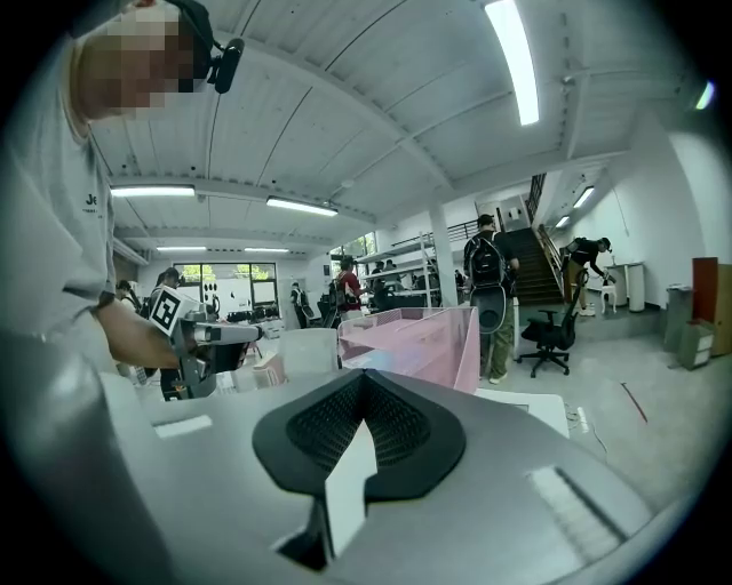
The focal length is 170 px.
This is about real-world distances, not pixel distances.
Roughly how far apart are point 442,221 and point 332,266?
12.700 ft

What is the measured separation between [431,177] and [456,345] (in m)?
2.969

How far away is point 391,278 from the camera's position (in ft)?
12.063

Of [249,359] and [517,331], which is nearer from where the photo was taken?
[517,331]

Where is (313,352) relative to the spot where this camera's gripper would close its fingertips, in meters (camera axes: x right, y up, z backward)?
(-0.346, -0.399, -1.001)

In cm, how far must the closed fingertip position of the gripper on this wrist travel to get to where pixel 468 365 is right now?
45.0

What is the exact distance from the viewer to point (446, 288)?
2848 mm

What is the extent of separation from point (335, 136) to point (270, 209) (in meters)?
2.071

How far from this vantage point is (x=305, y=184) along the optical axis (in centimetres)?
245.3

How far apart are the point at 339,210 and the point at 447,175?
212.0cm

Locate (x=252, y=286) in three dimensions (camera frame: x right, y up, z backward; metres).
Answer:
(-3.605, -0.004, -4.916)

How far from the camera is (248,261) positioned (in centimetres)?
494.2

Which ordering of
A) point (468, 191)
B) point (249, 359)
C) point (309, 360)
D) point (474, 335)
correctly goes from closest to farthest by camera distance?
point (474, 335) → point (309, 360) → point (468, 191) → point (249, 359)

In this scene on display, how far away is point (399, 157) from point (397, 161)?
3.96 inches

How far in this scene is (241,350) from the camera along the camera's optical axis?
0.819 ft

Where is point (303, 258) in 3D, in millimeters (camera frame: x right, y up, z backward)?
(-2060, 906, -5503)

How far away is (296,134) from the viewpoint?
1.463m

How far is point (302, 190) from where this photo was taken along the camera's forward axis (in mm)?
2596

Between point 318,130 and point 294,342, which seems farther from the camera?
point 318,130

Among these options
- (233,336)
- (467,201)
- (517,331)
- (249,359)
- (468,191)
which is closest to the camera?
(233,336)

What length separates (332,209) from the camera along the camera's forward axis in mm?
2745

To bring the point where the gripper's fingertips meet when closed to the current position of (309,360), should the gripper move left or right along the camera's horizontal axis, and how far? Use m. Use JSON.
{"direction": "left", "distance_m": 0.378}

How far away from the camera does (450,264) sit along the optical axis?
9.323 feet

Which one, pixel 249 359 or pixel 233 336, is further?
pixel 249 359

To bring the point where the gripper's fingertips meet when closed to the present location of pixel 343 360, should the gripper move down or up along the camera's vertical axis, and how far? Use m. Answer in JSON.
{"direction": "down", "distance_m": 0.174}

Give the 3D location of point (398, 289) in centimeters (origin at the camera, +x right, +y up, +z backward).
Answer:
(63.2, -6.8, -330.9)

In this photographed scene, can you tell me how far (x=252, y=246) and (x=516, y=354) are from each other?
6152 millimetres
